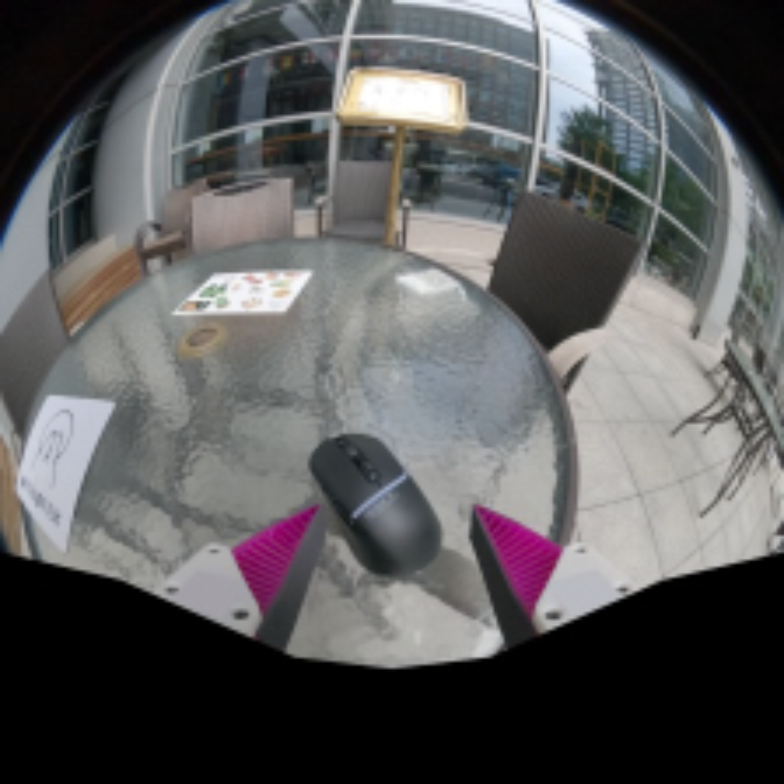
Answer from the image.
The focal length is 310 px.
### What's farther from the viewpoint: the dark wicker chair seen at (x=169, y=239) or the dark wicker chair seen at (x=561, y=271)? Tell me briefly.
The dark wicker chair seen at (x=169, y=239), I'd say.

